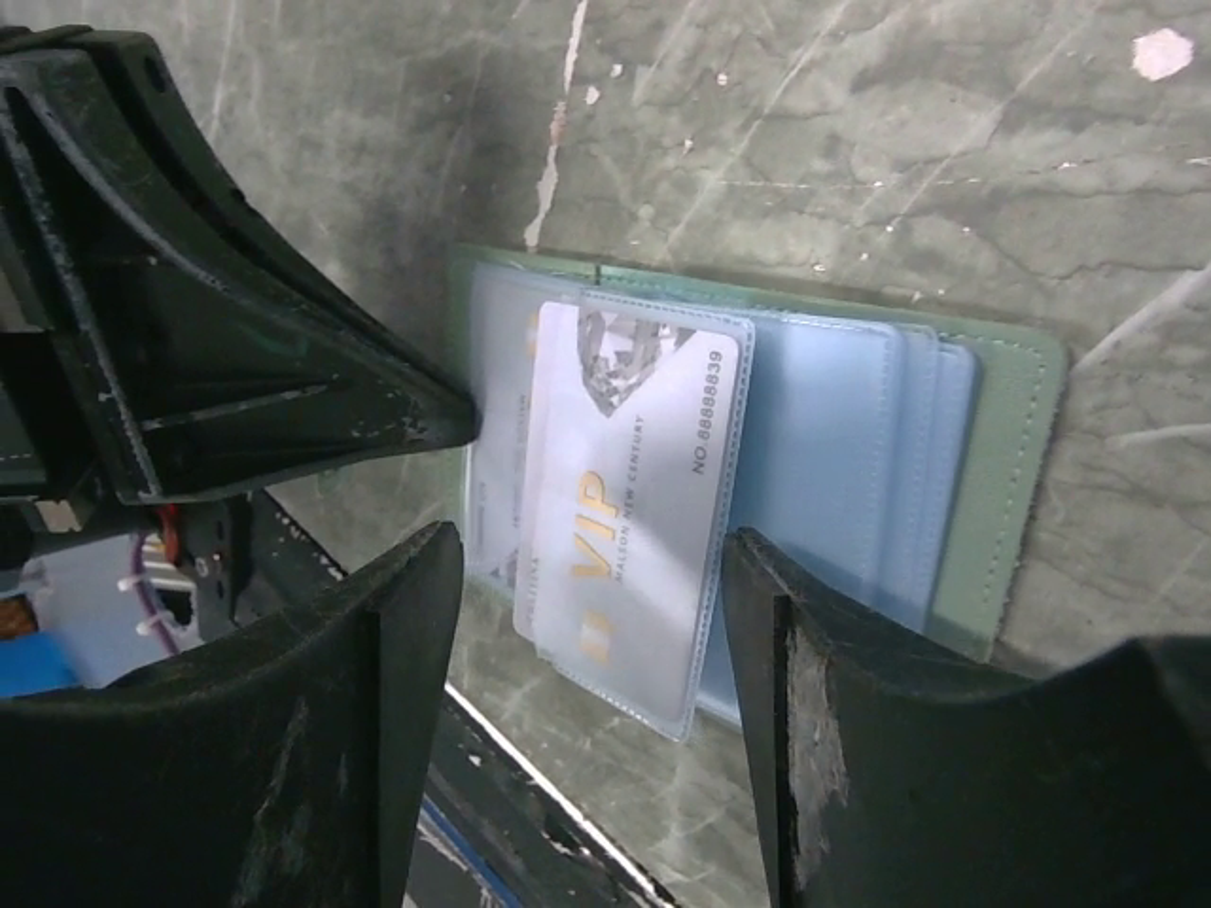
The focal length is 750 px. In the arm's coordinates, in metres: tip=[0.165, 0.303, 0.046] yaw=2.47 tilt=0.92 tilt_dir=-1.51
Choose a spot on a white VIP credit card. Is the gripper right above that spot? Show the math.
White VIP credit card: pixel (636, 407)
Spot straight below the gripper: (648, 515)
Offset right in the image ≈ -0.003 m
Offset up in the image ≈ 0.023 m
Image right, in the arm's axes = (cos(yaw), sin(yaw)) = (cos(2.47), sin(2.47)) = (-0.783, 0.622)
Image up, in the arm's axes = (-sin(yaw), cos(yaw)) = (-0.622, -0.783)
Move = offset right × image right + offset up × image up = -0.003 × (-0.783, 0.622) + 0.023 × (-0.622, -0.783) = (-0.012, -0.020) m
Target = tip + move = (0.165, 0.303) + (-0.012, -0.020) = (0.153, 0.283) m
Distance to move = √((-0.012)² + (-0.020)²) = 0.023 m
Lined up (within 0.02 m)? 0.023 ≥ 0.02, so no
